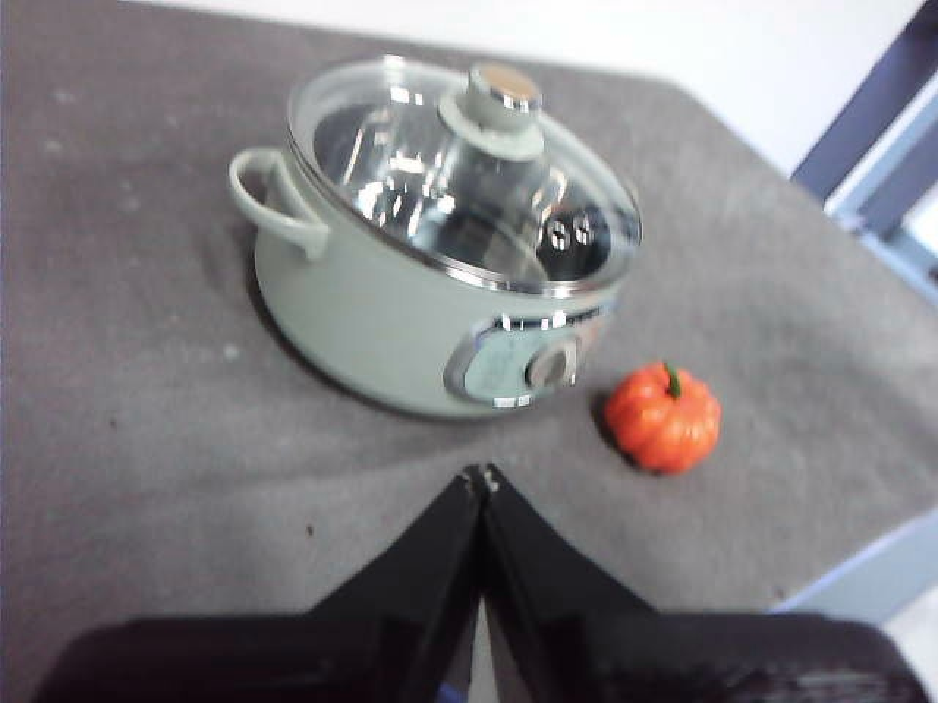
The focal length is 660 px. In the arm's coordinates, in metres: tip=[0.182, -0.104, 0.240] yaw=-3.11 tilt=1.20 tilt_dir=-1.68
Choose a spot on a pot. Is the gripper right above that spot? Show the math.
Pot: pixel (396, 293)
Going straight down, the gripper lands: below the picture
Offset right in the picture ≈ -0.005 m
Offset up in the picture ≈ 0.205 m
Picture right, in the arm's axes = (cos(yaw), sin(yaw)) = (cos(-3.11), sin(-3.11)) = (-1.000, -0.032)
Picture up, in the arm's axes = (-sin(yaw), cos(yaw)) = (0.032, -1.000)
Move = offset right × picture right + offset up × picture up = -0.005 × (-1.000, -0.032) + 0.205 × (0.032, -1.000) = (0.012, -0.205) m
New position = tip + move = (0.182, -0.104) + (0.012, -0.205) = (0.194, -0.309) m
Length of the move = √(0.012² + (-0.205)²) = 0.205 m
Lined up (within 0.02 m)? 0.205 ≥ 0.02, so no
